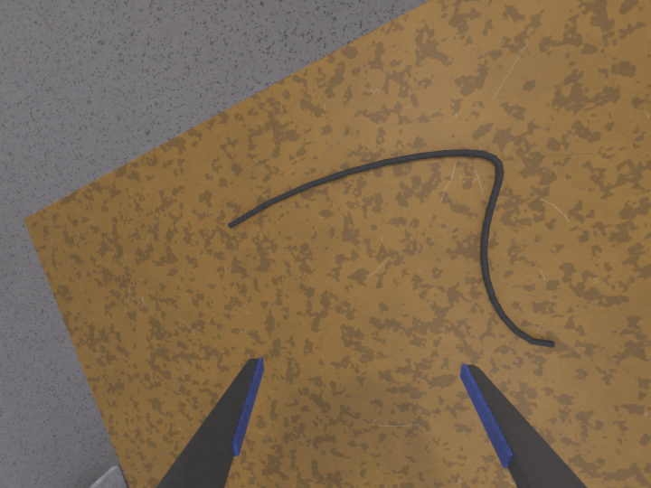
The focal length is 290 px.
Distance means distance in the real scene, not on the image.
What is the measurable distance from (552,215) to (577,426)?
17.8 cm

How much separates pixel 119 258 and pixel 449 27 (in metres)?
0.40

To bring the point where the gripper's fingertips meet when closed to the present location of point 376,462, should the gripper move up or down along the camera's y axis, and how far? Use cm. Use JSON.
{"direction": "down", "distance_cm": 17.2}

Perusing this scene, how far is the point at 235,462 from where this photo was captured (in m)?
0.33

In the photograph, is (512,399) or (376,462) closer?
(512,399)

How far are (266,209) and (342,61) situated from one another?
148mm

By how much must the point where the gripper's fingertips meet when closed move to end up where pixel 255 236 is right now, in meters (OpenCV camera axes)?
(-0.083, -0.053, 0.187)

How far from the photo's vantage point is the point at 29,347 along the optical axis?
60.16 inches

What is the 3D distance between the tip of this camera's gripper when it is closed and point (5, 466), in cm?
272.6

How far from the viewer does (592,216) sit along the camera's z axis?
22.6cm

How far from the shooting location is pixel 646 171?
215 millimetres

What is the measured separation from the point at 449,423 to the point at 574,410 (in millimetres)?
100

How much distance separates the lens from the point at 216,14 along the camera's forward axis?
3.549 feet

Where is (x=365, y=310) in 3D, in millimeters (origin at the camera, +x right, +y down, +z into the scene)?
(38, 63, 278)

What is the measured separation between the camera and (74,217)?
13.72 inches

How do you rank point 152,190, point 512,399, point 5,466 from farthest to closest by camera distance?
point 5,466 > point 152,190 > point 512,399

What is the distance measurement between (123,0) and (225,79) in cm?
55.2

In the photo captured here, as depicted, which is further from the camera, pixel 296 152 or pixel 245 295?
pixel 245 295

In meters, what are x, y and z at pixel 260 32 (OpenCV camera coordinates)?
(-0.230, -0.756, 1.051)

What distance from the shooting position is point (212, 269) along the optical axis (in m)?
0.31

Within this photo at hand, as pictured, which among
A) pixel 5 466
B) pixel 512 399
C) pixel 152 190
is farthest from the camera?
pixel 5 466

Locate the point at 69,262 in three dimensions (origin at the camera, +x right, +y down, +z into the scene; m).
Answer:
(-0.312, 0.023, 0.359)

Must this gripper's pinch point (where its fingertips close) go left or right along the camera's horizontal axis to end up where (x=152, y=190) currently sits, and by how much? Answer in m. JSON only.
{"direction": "left", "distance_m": 0.200}

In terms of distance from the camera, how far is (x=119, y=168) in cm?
32.5

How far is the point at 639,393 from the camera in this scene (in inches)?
9.16

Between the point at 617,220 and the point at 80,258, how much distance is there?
531 millimetres
